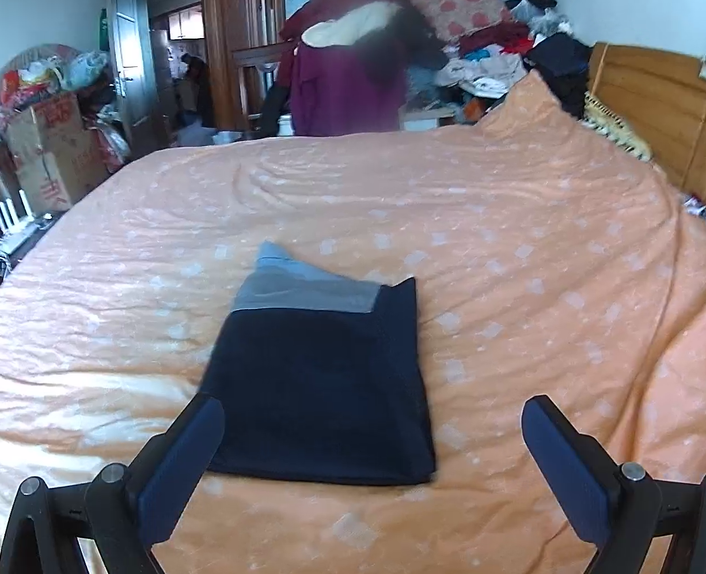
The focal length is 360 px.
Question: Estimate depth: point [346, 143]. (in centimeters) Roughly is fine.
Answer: 112 cm

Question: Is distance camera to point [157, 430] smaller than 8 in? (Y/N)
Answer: N

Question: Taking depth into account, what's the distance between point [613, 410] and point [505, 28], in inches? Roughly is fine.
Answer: 63 in

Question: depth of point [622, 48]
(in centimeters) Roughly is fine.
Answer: 79 cm

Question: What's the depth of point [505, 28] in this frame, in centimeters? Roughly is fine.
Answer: 116 cm

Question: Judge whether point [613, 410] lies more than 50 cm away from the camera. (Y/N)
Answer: N

